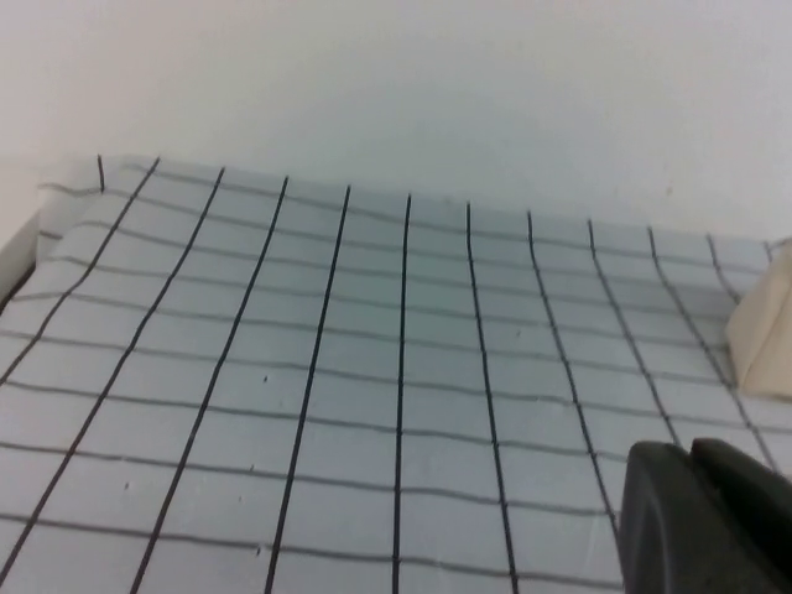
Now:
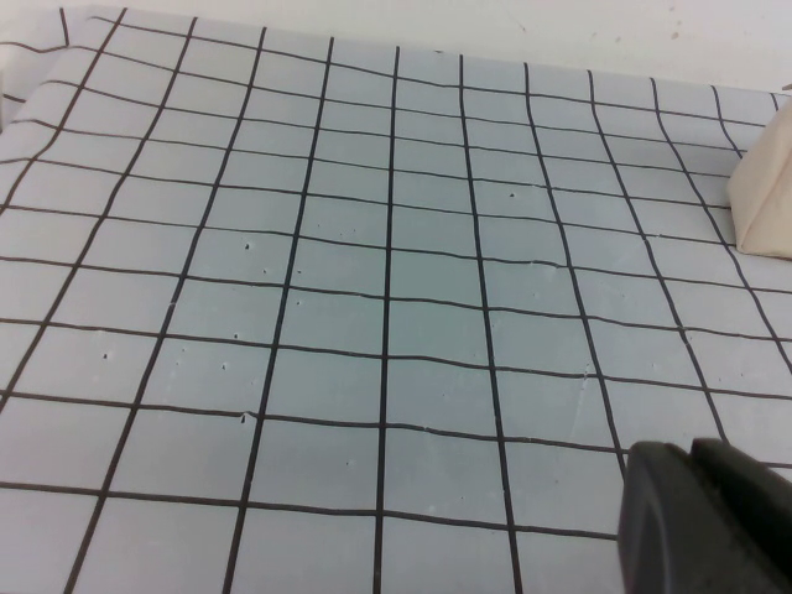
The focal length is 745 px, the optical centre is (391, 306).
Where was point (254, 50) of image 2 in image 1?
[276, 197]
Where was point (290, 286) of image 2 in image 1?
[306, 418]
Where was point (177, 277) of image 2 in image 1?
[198, 408]
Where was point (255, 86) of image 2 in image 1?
[276, 229]
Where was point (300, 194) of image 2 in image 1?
[316, 330]
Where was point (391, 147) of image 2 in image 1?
[403, 287]
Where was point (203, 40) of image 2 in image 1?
[230, 188]
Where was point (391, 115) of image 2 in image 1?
[403, 257]
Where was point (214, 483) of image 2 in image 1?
out of view
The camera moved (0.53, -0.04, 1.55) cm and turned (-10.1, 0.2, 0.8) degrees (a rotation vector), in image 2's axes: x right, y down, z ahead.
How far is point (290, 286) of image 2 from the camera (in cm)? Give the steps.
Same point in image 1: (306, 418)
Lens distortion: small
Without the rotation = (306, 418) rotated by (10.1, -0.2, -0.8) degrees = (305, 287)
Disparity in x = 305 − 290 = 15 px
Pixels from centre = 305 − 391 = -86 px
Depth = (focal length × move right − pixels from centre × move ahead) / disparity = (745 × 0.53 − (-86) × 1.55) / 15 = (394.85 − (-133.3)) / 15 = 528.15 / 15 = 35.2 cm
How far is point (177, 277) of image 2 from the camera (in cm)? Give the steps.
Same point in image 1: (198, 408)
Lens distortion: small
Without the rotation = (198, 408) rotated by (10.1, -0.2, -0.8) degrees = (197, 279)
Disparity in x = 197 − 177 = 20 px
Pixels from centre = 197 − 391 = -194 px
Depth = (focal length × move right − pixels from centre × move ahead) / disparity = (745 × 0.53 − (-194) × 1.55) / 20 = (394.85 − (-300.7)) / 20 = 695.55 / 20 = 34.8 cm
